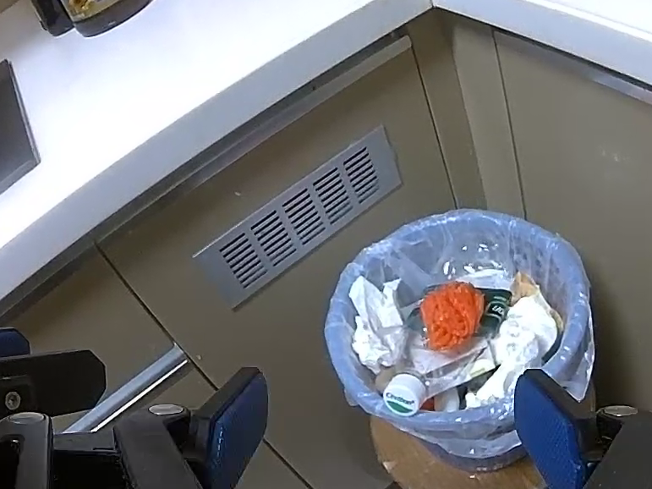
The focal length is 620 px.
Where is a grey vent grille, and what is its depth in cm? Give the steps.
Location: (300, 219)
Edges: (213, 282), (391, 151)
Size in the image = sqrt((391 - 213)**2 + (282 - 151)**2) = 221 px
True size ~ 21.3 cm
Distance from the camera = focal length * true size / size in the image = 620 * 21.3 / 221 = 59.8 cm
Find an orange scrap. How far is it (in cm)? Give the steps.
Location: (451, 310)
Edges: (447, 282), (461, 345)
Size in the image = sqrt((461 - 447)**2 + (345 - 282)**2) = 65 px
True size ~ 5.7 cm
Distance from the camera = focal length * true size / size in the image = 620 * 5.7 / 65 = 54.4 cm
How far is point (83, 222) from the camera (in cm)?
43.8
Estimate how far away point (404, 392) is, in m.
0.522
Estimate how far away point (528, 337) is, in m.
0.516
